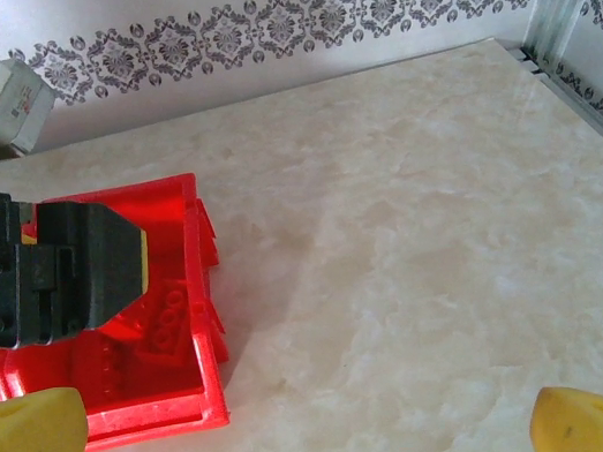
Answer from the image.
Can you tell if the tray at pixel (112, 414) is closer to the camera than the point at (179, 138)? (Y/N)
Y

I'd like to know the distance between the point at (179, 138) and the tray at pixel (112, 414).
315 millimeters

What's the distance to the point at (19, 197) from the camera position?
470 millimeters

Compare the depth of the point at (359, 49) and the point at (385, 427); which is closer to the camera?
the point at (385, 427)

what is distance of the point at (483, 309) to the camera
348 millimeters

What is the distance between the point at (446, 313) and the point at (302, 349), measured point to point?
116 millimeters

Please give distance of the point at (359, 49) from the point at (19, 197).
412 millimeters

